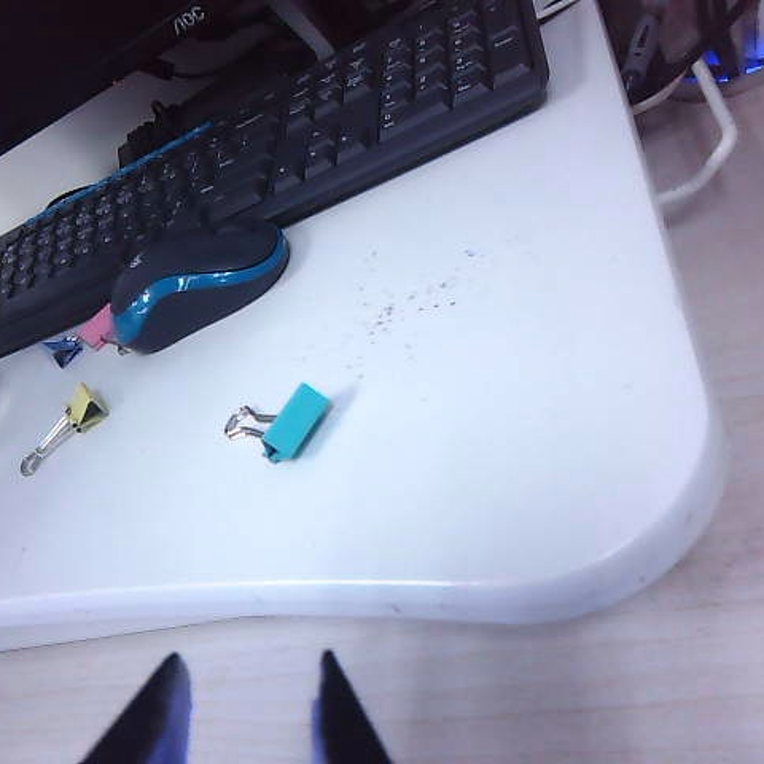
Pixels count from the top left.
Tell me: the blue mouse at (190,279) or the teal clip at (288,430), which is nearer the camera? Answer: The teal clip
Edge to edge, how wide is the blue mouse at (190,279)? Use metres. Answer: 0.046 metres
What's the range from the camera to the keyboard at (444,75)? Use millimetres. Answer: 356 millimetres
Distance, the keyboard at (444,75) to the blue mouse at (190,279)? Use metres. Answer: 0.160 metres
